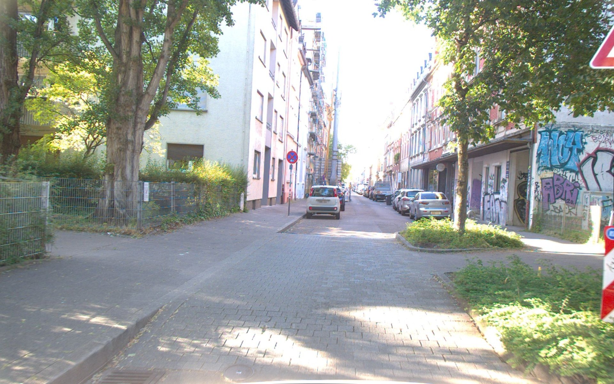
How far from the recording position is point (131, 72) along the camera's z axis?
12982 mm

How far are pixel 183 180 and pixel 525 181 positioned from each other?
15.9 m

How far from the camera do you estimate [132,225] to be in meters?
11.9

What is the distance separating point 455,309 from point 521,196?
19595 millimetres

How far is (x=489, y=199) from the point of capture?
89.1ft

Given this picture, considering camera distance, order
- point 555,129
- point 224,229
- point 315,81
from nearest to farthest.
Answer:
point 224,229 → point 555,129 → point 315,81

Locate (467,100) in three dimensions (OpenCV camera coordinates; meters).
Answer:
(4.13, -2.23, 13.76)

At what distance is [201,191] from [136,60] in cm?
476

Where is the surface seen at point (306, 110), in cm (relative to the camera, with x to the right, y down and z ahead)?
(-54, -744, 5142)

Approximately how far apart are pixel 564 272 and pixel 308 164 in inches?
2099

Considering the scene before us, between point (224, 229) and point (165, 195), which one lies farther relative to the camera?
point (165, 195)

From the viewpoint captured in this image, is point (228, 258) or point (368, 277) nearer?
point (368, 277)

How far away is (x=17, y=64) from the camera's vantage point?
13.9 meters

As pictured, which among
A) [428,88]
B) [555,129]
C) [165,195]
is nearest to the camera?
[165,195]

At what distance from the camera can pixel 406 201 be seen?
31.9 meters

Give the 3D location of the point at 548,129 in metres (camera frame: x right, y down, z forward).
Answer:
(9.42, -2.26, 20.58)

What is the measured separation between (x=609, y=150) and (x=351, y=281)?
56.3ft

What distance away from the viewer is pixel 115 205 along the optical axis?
43.7 feet

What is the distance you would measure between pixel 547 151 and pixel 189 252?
16174mm

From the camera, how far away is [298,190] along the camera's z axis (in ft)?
159

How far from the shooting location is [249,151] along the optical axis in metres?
23.5

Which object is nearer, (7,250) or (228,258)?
(7,250)

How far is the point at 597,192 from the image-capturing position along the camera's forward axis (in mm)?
19975
